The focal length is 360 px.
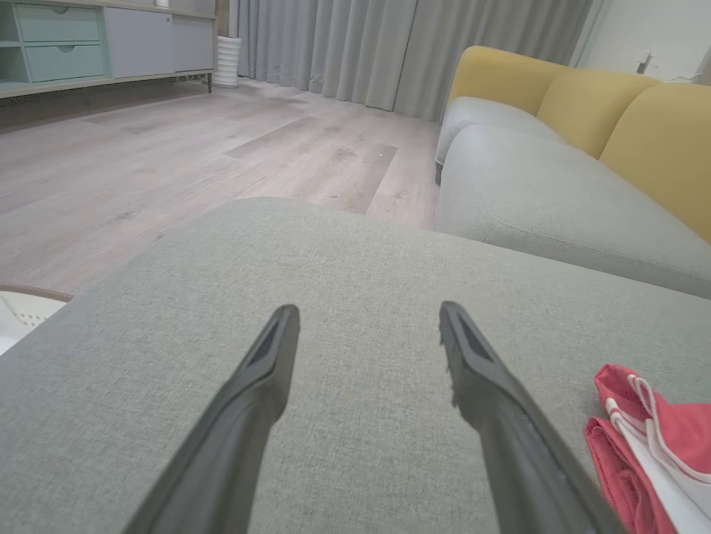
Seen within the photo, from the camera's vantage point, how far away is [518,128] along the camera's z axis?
1.658 metres

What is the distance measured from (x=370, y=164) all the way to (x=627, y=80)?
48.05 inches

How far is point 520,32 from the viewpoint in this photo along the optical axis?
3167mm

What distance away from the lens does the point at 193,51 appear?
2.505 meters

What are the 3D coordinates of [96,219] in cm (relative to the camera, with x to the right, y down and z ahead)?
(-75.4, -14.0, 106.4)

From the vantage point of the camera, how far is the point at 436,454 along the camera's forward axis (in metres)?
0.205

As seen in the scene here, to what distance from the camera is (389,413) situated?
223 mm

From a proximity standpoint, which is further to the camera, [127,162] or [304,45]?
[304,45]

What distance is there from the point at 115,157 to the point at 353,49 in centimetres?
277.5

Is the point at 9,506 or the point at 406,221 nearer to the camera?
the point at 9,506

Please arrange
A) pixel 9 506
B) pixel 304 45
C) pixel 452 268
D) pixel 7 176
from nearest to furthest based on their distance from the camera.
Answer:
pixel 9 506 < pixel 452 268 < pixel 7 176 < pixel 304 45

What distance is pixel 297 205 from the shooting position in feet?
1.646

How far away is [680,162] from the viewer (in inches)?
39.39

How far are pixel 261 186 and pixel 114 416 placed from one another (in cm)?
135.1

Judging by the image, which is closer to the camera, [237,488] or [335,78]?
[237,488]

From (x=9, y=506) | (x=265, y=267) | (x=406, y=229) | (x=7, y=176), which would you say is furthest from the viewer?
(x=7, y=176)

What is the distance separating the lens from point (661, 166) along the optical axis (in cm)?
108.1

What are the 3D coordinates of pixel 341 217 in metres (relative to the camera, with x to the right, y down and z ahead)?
(-0.019, -0.064, 0.478)

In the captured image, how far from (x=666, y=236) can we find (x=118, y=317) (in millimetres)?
925

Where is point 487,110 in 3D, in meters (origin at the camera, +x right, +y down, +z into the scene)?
(0.747, -0.882, 2.040)

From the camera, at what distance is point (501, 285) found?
373 mm

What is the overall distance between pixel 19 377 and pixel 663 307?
0.592 metres

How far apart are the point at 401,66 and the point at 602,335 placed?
3746 mm
